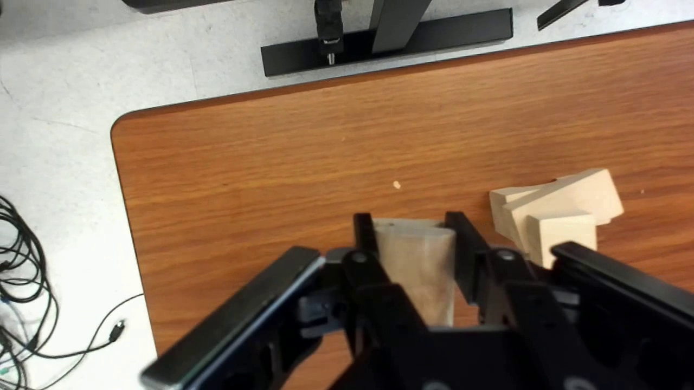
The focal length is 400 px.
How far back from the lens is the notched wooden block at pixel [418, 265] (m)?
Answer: 0.166 m.
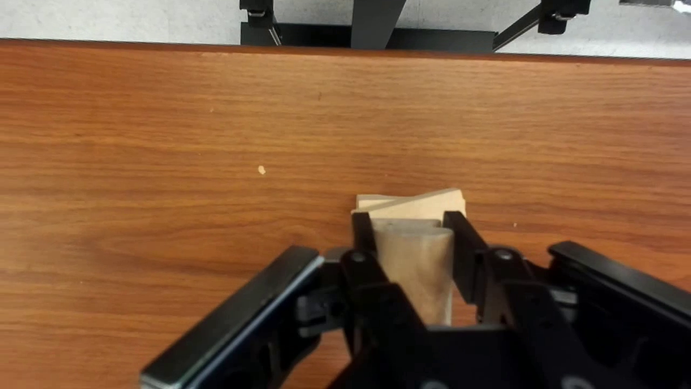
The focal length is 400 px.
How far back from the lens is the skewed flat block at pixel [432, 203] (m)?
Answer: 0.218 m.
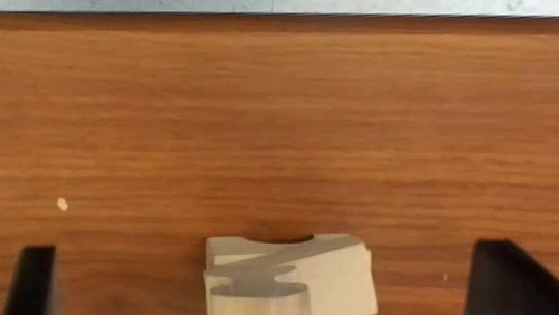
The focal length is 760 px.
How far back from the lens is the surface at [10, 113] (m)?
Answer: 0.309 m.
